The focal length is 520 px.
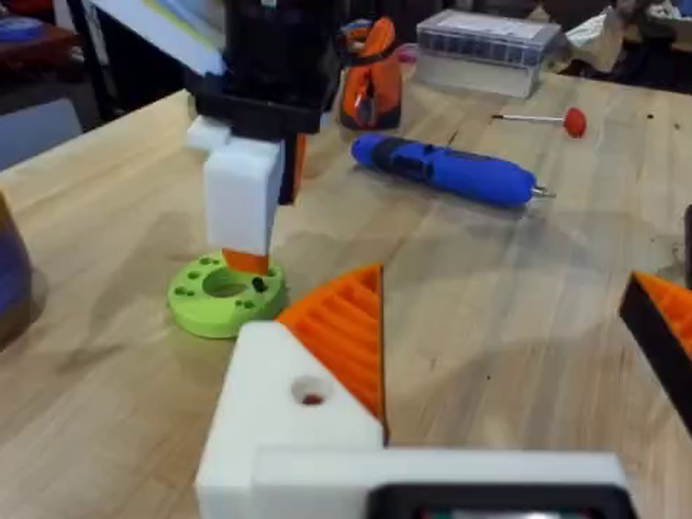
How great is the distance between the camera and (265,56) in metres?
0.275

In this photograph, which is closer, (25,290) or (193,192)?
(25,290)

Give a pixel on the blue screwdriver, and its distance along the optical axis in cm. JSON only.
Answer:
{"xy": [449, 165], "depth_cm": 53.9}

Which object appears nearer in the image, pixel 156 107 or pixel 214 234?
pixel 214 234

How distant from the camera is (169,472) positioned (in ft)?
1.019

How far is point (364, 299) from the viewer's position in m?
0.171

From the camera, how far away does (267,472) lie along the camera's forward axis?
0.101 m

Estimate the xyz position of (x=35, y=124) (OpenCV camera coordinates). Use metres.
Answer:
(-0.789, -0.343, 1.396)

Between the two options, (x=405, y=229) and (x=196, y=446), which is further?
(x=405, y=229)

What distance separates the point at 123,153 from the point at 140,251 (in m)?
0.211

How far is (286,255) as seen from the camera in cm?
47.7

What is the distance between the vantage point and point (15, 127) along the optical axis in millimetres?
1377

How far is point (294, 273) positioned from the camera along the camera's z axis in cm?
45.6

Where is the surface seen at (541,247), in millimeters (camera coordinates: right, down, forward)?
(185, -12, 485)

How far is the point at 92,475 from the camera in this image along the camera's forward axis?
310 millimetres

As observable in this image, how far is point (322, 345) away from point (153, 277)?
33.8cm

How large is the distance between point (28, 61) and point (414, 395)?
65.54 inches

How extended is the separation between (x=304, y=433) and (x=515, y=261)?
38.4 cm
